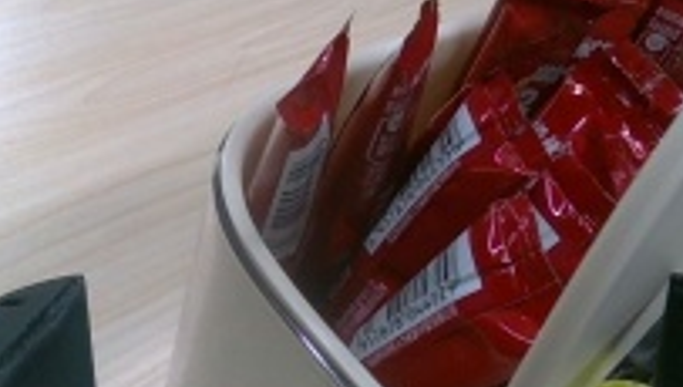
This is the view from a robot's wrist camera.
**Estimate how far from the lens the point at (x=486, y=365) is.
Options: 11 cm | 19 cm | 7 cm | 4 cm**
11 cm

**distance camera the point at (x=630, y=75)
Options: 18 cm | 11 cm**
18 cm

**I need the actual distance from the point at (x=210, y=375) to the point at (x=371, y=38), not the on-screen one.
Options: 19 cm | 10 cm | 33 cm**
33 cm

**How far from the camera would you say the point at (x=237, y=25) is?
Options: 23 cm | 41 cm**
41 cm

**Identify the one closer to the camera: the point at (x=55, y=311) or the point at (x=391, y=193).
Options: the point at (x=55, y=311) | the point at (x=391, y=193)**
the point at (x=55, y=311)

